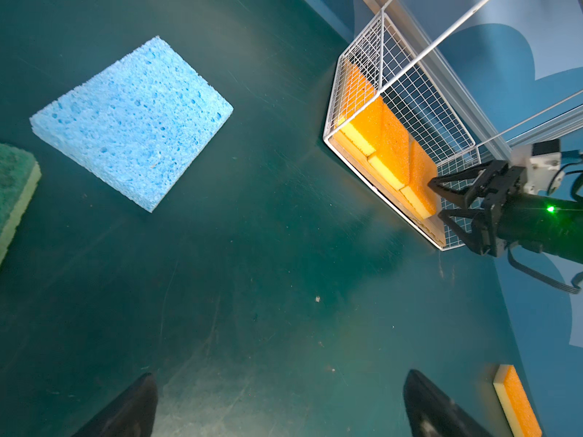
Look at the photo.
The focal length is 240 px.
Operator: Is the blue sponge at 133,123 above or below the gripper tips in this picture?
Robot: Above
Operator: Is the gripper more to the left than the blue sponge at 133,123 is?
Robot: No
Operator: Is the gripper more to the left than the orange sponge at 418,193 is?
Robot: Yes
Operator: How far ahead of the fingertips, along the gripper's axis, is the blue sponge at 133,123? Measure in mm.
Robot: Approximately 115 mm
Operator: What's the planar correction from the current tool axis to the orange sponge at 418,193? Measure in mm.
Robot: 200 mm to the right, 29 mm down
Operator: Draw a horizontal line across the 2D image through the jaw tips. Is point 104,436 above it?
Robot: No
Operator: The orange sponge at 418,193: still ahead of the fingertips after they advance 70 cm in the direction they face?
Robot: No
